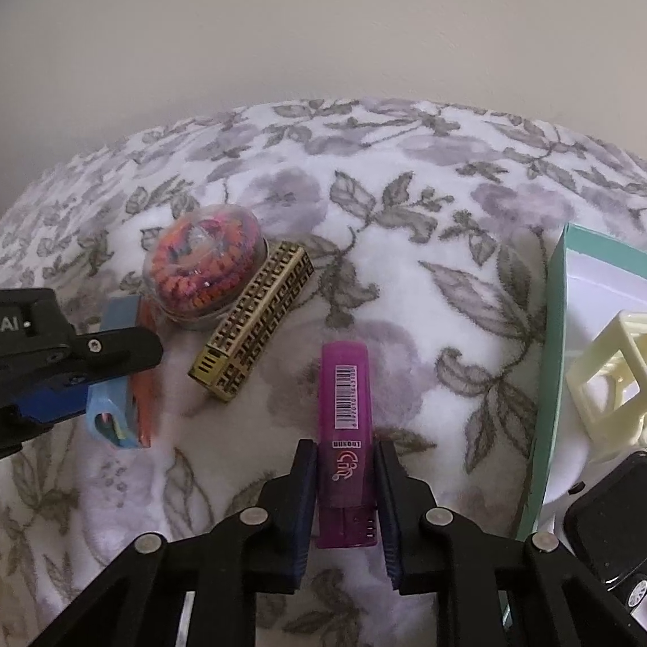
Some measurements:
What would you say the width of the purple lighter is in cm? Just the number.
1.8
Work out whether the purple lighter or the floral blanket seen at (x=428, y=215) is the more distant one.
floral blanket
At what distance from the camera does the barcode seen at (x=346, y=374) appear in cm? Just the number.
13.6
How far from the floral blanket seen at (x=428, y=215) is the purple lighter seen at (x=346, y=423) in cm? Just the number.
13.4
